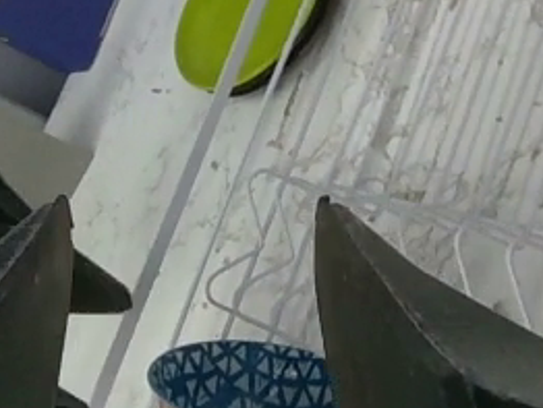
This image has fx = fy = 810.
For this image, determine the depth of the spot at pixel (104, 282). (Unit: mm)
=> Estimated at 371 mm.
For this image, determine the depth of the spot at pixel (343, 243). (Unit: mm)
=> Estimated at 124 mm.
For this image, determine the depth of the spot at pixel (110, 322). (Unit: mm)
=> Estimated at 648 mm.
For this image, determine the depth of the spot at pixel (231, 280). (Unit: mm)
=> Estimated at 574 mm.
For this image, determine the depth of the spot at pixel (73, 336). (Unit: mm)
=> Estimated at 677 mm.
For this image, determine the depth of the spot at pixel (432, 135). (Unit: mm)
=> Estimated at 498 mm.
